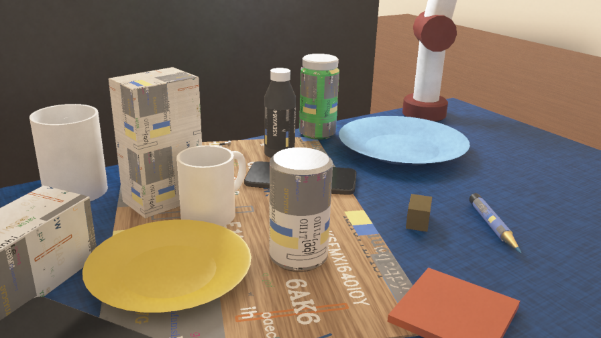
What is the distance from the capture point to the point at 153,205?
2.351ft

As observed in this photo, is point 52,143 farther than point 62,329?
Yes

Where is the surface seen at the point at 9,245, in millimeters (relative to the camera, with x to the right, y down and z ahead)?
(-265, 70, 518)

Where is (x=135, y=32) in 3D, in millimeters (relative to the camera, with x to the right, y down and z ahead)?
(-317, -261, 1091)

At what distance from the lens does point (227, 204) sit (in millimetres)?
696

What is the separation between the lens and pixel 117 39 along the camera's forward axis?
107.8 cm

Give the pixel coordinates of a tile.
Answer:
(453, 308)

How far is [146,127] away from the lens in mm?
673

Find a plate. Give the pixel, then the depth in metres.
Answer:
[404,139], 0.982 metres

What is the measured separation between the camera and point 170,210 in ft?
2.415

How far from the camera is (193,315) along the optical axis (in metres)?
0.548

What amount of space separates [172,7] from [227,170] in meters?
0.561

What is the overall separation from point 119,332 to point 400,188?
450 millimetres

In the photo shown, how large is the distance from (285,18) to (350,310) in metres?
0.847

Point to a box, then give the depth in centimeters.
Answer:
(153,134), 68.3 centimeters

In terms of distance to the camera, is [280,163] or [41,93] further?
[41,93]

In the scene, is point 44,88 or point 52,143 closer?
point 52,143

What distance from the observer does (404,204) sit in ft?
2.532

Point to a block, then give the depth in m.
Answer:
(418, 212), 0.700 m

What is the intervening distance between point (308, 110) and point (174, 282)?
44.9 cm

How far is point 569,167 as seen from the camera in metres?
0.900
